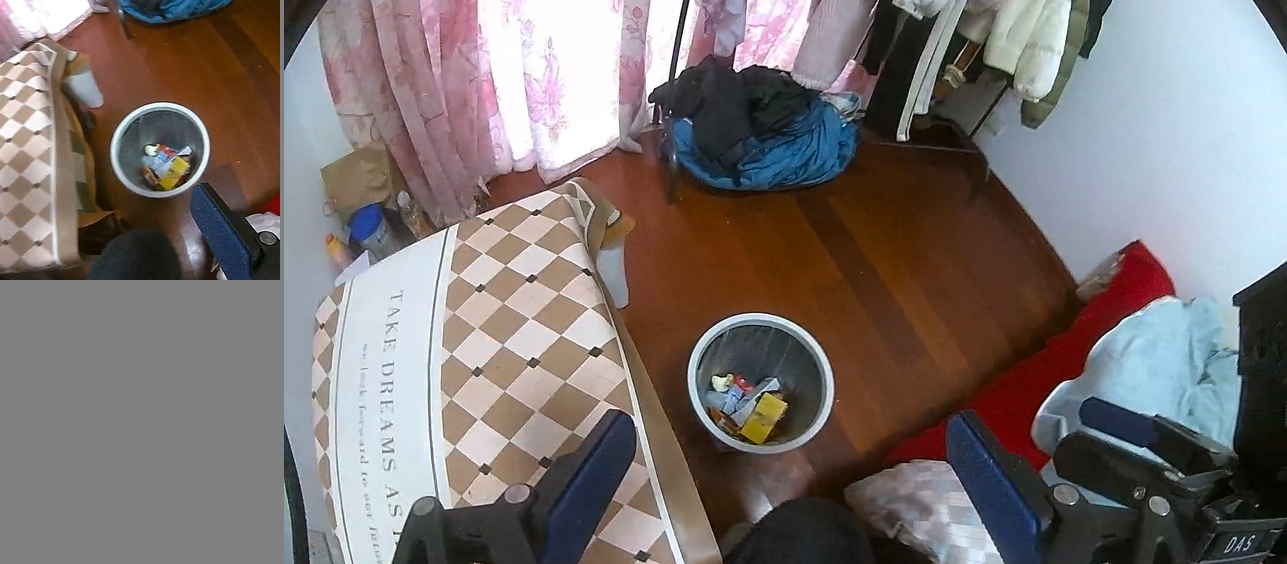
- deeper object, the spot at (230, 142) vs the yellow packet at (173, 180): spot at (230, 142)
- deeper object, the spot at (182, 140) vs the spot at (228, 245): spot at (182, 140)
- deeper object, the spot at (250, 151) vs the spot at (66, 22): spot at (66, 22)
